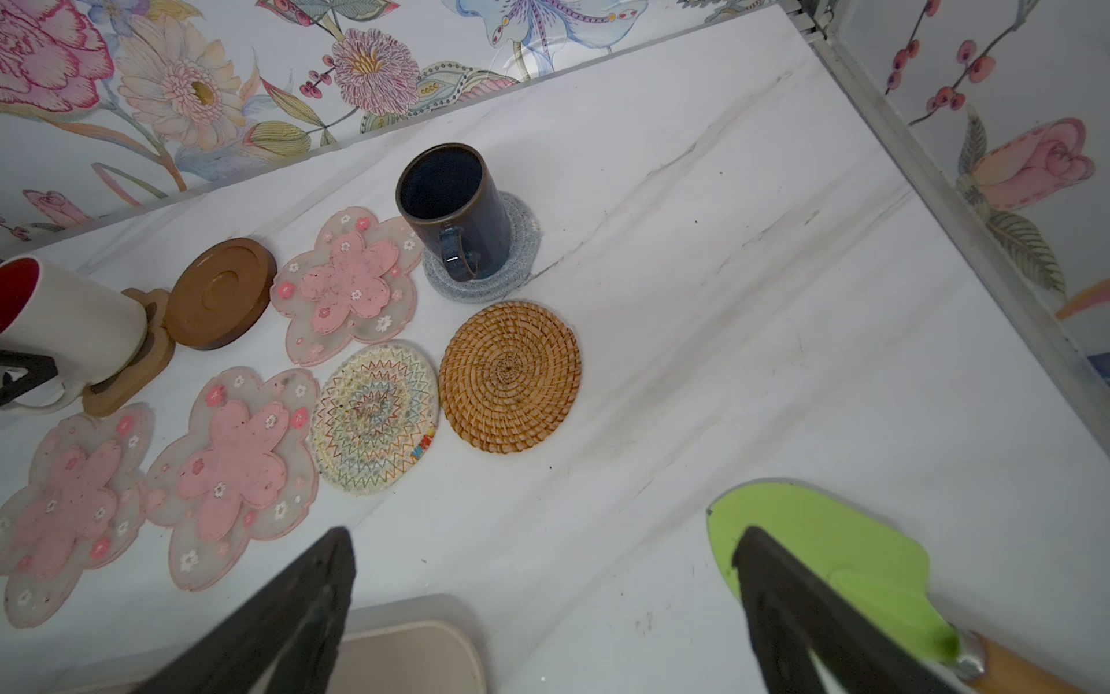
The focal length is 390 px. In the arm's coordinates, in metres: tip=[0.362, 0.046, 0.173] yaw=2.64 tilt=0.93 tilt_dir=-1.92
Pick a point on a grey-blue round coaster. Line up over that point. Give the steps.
Grey-blue round coaster: pixel (495, 287)
Where the gripper would land: (591, 535)
Offset right in the picture ≈ -0.065 m
Offset up in the picture ≈ 0.166 m
Picture right, in the arm's axes = (cos(yaw), sin(yaw)) = (cos(2.64), sin(2.64)) = (-0.877, 0.481)
Picture up, in the arm's axes = (-sin(yaw), cos(yaw)) = (-0.481, -0.877)
Move = offset right * picture right + offset up * picture up = -0.065 * (-0.877, 0.481) + 0.166 * (-0.481, -0.877) = (-0.023, -0.177) m
Target = tip + move = (0.362, 0.046) + (-0.023, -0.177) = (0.339, -0.131) m
Distance to move = sqrt((-0.023)^2 + (-0.177)^2) = 0.178 m
Lined up before moving (within 0.02 m)? 0.178 >= 0.02, so no
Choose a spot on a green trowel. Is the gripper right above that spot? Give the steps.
Green trowel: pixel (873, 565)
Where the gripper would land: (591, 535)
Offset right in the picture ≈ 0.142 m
Offset up in the picture ≈ -0.013 m
Picture right, in the arm's axes = (cos(yaw), sin(yaw)) = (cos(2.64), sin(2.64)) = (-0.877, 0.481)
Picture up, in the arm's axes = (-sin(yaw), cos(yaw)) = (-0.481, -0.877)
Move = offset right * picture right + offset up * picture up = 0.142 * (-0.877, 0.481) + (-0.013) * (-0.481, -0.877) = (-0.118, 0.080) m
Target = tip + move = (0.362, 0.046) + (-0.118, 0.080) = (0.244, 0.126) m
Distance to move = sqrt((-0.118)^2 + 0.080^2) = 0.143 m
Lined up (within 0.02 m)? 0.143 >= 0.02, so no
